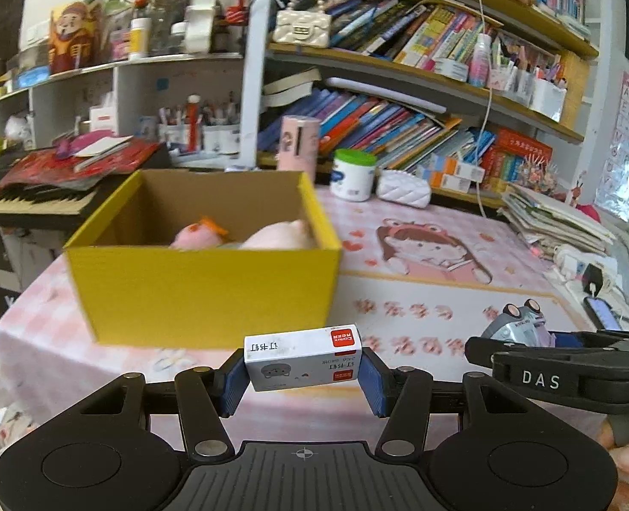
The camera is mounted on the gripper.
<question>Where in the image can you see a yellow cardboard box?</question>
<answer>(202, 286)</answer>
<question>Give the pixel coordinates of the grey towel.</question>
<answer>not in the image</answer>
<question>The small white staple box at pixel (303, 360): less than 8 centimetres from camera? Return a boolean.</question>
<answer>false</answer>
